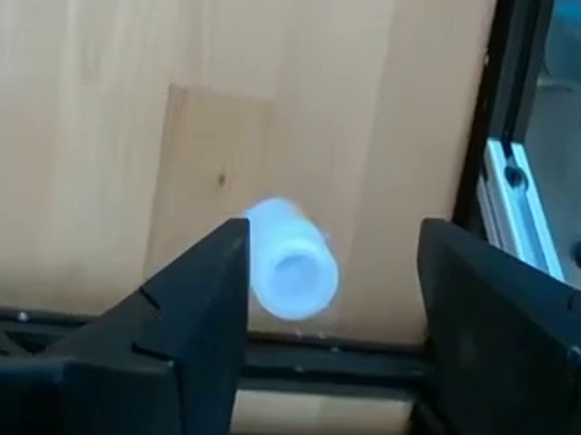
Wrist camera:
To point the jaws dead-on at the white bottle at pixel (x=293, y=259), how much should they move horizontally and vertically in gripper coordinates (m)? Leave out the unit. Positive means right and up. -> (-0.005, -0.054)
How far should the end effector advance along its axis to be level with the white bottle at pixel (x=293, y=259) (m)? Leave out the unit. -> 0.087
